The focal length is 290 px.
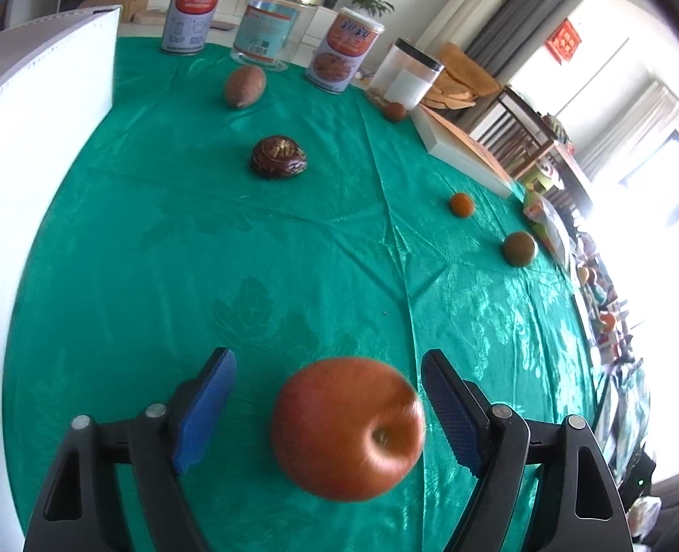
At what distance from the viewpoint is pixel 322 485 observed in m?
0.086

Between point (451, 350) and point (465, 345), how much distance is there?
0.071 feet

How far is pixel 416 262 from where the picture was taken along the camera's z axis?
9.49 inches

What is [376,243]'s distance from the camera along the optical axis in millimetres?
227

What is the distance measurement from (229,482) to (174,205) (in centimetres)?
16.4

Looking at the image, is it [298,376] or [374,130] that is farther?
[374,130]

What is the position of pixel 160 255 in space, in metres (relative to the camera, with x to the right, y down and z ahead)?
(-0.102, -0.012, 0.141)

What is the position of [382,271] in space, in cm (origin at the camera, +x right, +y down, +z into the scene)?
(3.3, -0.3, 21.6)

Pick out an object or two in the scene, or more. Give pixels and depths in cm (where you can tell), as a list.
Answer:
- oval brown fruit [245, 86]: 21.1 cm
- red apple [348, 428]: 9.2 cm
- flat white box [466, 154]: 39.5 cm
- dark brown fruit [279, 157]: 19.6 cm
- white panel [28, 154]
- glass jar [270, 33]

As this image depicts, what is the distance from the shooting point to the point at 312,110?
29.1cm

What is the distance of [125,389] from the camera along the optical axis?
10.1 cm

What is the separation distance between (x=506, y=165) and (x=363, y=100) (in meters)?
1.877

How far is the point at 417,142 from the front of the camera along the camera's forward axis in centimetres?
38.2

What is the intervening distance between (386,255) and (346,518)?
0.189 meters

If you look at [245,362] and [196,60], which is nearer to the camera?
[245,362]

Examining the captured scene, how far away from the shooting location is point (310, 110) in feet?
0.945

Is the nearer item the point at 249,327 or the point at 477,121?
the point at 249,327

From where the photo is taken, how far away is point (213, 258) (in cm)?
15.7
